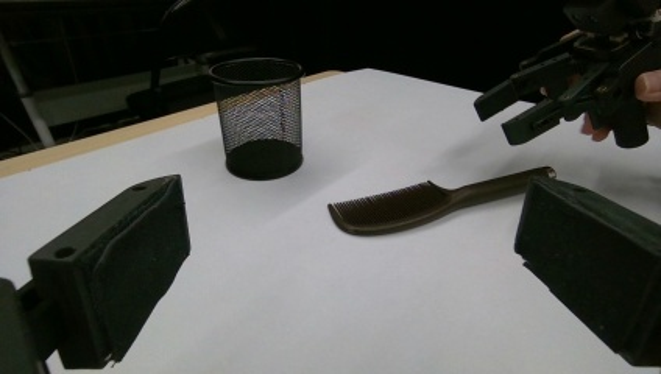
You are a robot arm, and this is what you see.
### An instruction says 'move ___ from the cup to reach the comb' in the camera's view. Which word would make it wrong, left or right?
left

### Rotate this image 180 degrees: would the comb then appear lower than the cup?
no

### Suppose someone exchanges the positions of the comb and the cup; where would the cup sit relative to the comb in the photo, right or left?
right

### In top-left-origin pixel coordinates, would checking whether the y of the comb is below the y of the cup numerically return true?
no

